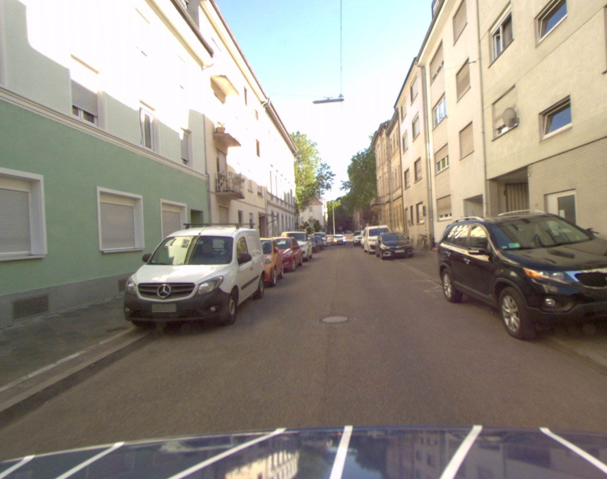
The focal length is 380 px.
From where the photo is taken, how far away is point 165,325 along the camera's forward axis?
21.5 feet

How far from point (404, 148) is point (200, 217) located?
21.0 meters

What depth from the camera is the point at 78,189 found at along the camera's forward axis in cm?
960

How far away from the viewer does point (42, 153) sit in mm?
8599

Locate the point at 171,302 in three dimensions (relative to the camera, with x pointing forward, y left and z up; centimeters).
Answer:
(628, 199, -98)

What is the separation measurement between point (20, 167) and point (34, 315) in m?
2.89

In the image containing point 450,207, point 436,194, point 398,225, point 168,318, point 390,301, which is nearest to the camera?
point 168,318

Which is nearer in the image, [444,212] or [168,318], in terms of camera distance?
[168,318]

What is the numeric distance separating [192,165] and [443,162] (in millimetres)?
14064

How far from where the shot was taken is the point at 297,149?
1978 inches

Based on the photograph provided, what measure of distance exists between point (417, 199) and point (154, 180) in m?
19.4

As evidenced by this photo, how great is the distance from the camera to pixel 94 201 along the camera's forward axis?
1014cm

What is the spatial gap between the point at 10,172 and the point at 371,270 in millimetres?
11610

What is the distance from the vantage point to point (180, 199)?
15.1 m

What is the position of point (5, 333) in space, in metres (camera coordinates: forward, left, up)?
(7.51, 5.18, -1.67)

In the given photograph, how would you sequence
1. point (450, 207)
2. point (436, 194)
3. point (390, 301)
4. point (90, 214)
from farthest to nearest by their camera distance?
point (436, 194) → point (450, 207) → point (90, 214) → point (390, 301)

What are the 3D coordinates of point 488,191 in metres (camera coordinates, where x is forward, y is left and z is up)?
(14.41, -7.48, 1.91)

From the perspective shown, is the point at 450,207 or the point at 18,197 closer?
the point at 18,197

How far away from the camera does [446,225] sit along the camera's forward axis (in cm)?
2075

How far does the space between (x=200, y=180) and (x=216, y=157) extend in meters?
2.99

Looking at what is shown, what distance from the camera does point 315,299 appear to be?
959 cm

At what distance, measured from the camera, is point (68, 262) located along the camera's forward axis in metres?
9.20

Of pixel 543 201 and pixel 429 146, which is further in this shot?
pixel 429 146
